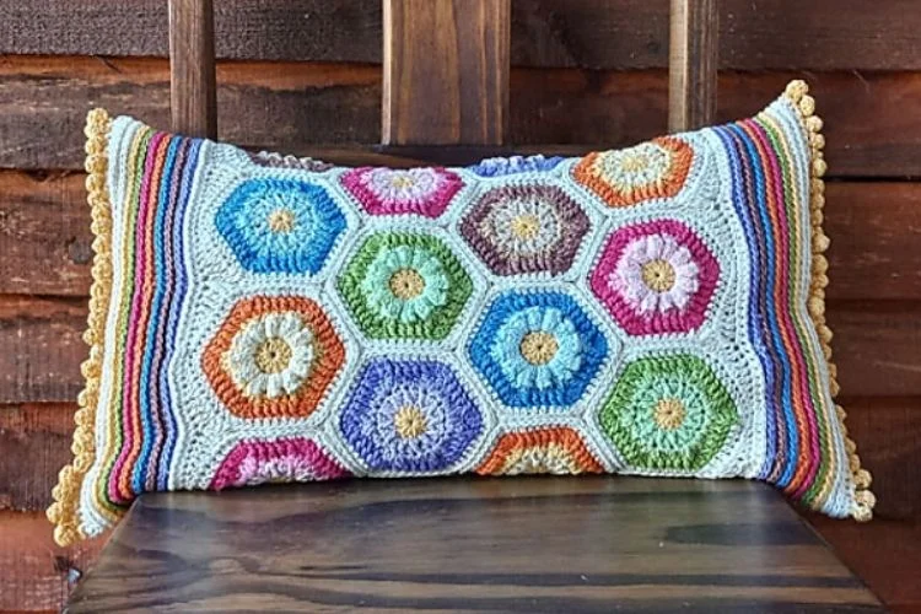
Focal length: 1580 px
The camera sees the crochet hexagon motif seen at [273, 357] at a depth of 104.3 centimetres.
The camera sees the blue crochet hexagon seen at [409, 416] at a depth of 104.9 centimetres.
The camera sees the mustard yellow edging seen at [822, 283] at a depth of 111.7 centimetres.
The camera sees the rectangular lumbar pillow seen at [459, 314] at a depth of 106.1 centimetres.
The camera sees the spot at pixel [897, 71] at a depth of 130.9 centimetres.
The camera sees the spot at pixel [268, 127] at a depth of 127.3 centimetres.
